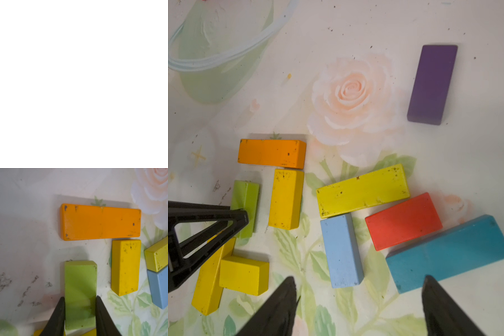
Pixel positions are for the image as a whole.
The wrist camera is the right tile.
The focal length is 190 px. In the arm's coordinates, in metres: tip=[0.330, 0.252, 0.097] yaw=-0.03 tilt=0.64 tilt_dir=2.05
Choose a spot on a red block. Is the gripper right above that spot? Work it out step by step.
Red block: pixel (402, 221)
Going straight down, the gripper lands at: (388, 243)
Gap right in the picture ~ 0.012 m
Gap up in the picture ~ 0.018 m
Picture right, in the arm's axes = (cos(yaw), sin(yaw)) = (cos(-0.03), sin(-0.03)) = (1.000, -0.030)
Picture up, in the arm's axes = (-sin(yaw), cos(yaw)) = (0.030, 1.000)
Move = gap right * picture right + gap up * picture up = 0.012 * (1.000, -0.030) + 0.018 * (0.030, 1.000) = (0.013, 0.018) m
Target = tip + move = (0.330, 0.252) + (0.013, 0.018) = (0.343, 0.270) m
Length of the move = sqrt(0.013**2 + 0.018**2) = 0.022 m
Lined up (within 0.02 m)? 0.022 >= 0.02, so no
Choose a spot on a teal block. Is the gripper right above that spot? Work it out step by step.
Teal block: pixel (449, 251)
Going straight down, the gripper lands at: (388, 243)
Gap right in the picture ~ 0.048 m
Gap up in the picture ~ -0.001 m
Picture right, in the arm's axes = (cos(yaw), sin(yaw)) = (cos(-0.03), sin(-0.03)) = (1.000, -0.030)
Picture up, in the arm's axes = (-sin(yaw), cos(yaw)) = (0.030, 1.000)
Move = gap right * picture right + gap up * picture up = 0.048 * (1.000, -0.030) + (-0.001) * (0.030, 1.000) = (0.048, -0.002) m
Target = tip + move = (0.330, 0.252) + (0.048, -0.002) = (0.378, 0.250) m
Length of the move = sqrt(0.048**2 + (-0.002)**2) = 0.048 m
Lined up (within 0.02 m)? 0.048 >= 0.02, so no
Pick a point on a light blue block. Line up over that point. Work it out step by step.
Light blue block: pixel (341, 250)
Going straight down, the gripper lands at: (388, 243)
Gap right in the picture ~ -0.044 m
Gap up in the picture ~ -0.009 m
Picture right, in the arm's axes = (cos(yaw), sin(yaw)) = (cos(-0.03), sin(-0.03)) = (1.000, -0.030)
Picture up, in the arm's axes = (-sin(yaw), cos(yaw)) = (0.030, 1.000)
Move = gap right * picture right + gap up * picture up = -0.044 * (1.000, -0.030) + (-0.009) * (0.030, 1.000) = (-0.044, -0.008) m
Target = tip + move = (0.330, 0.252) + (-0.044, -0.008) = (0.286, 0.244) m
Length of the move = sqrt((-0.044)**2 + (-0.008)**2) = 0.045 m
Lined up before moving (within 0.02 m)? 0.045 >= 0.02, so no
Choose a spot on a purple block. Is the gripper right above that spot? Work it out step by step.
Purple block: pixel (432, 84)
Going straight down, the gripper lands at: (388, 243)
Gap right in the picture ~ 0.039 m
Gap up in the picture ~ 0.127 m
Picture right, in the arm's axes = (cos(yaw), sin(yaw)) = (cos(-0.03), sin(-0.03)) = (1.000, -0.030)
Picture up, in the arm's axes = (-sin(yaw), cos(yaw)) = (0.030, 1.000)
Move = gap right * picture right + gap up * picture up = 0.039 * (1.000, -0.030) + 0.127 * (0.030, 1.000) = (0.043, 0.126) m
Target = tip + move = (0.330, 0.252) + (0.043, 0.126) = (0.373, 0.378) m
Length of the move = sqrt(0.043**2 + 0.126**2) = 0.133 m
Lined up (within 0.02 m)? 0.133 >= 0.02, so no
